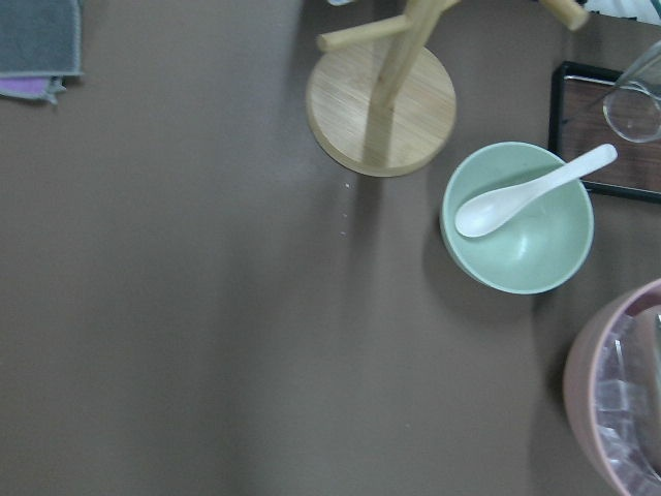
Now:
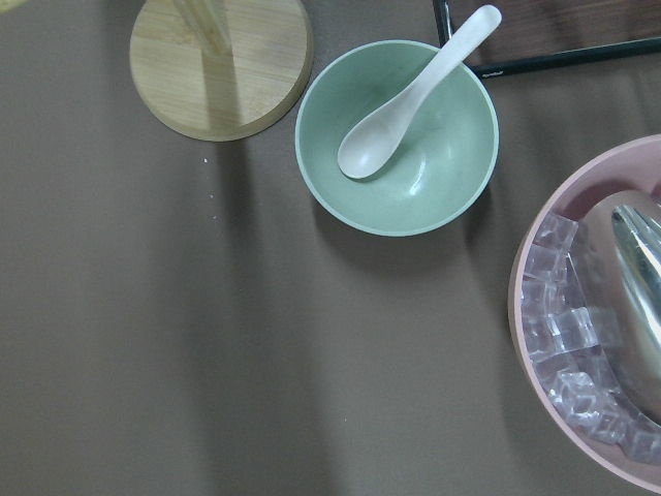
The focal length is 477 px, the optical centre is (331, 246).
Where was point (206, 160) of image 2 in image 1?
[348, 185]
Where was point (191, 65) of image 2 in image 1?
[358, 108]
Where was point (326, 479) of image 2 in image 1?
[384, 469]
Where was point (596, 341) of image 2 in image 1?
[627, 409]
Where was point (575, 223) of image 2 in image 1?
[631, 318]
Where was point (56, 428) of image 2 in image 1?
[165, 369]
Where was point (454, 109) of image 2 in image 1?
[556, 208]
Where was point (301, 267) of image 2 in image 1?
[403, 292]
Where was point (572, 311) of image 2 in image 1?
[615, 383]
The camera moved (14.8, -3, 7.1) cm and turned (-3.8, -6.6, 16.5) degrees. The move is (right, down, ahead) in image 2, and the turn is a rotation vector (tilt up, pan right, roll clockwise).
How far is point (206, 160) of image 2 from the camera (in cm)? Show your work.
In image 1: (348, 185)
Lens distortion: small
Corrected for the turn = (348, 185) rotated by (3.8, 6.6, -16.5) degrees = (380, 142)
Parallax in x = 380 - 206 = 174 px
Pixels from centre = 380 - 331 = 49 px
Depth = (focal length * move right - pixels from centre * move ahead) / parallax = (477 * 14.8 - 49 * 7.1) / 174 = (7059.6 - 347.9) / 174 = 6711.7 / 174 = 38.6 cm
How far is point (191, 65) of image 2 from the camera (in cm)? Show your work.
In image 1: (358, 108)
Lens distortion: small
Corrected for the turn = (358, 108) rotated by (3.8, 6.6, -16.5) degrees = (368, 62)
Parallax in x = 368 - 191 = 177 px
Pixels from centre = 368 - 331 = 37 px
Depth = (focal length * move right - pixels from centre * move ahead) / parallax = (477 * 14.8 - 37 * 7.1) / 177 = (7059.6 - 262.7) / 177 = 6796.9 / 177 = 38.4 cm
